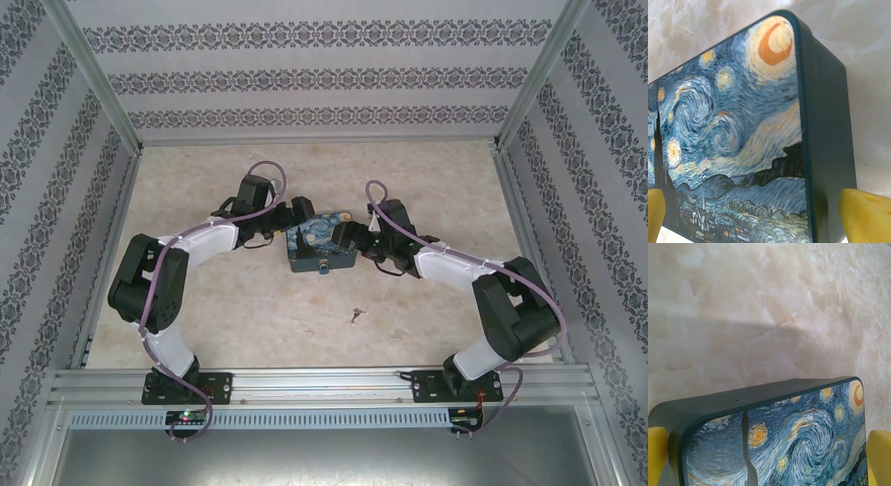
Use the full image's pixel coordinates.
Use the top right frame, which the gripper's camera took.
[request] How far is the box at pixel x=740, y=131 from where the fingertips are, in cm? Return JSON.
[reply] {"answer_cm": 3.4}
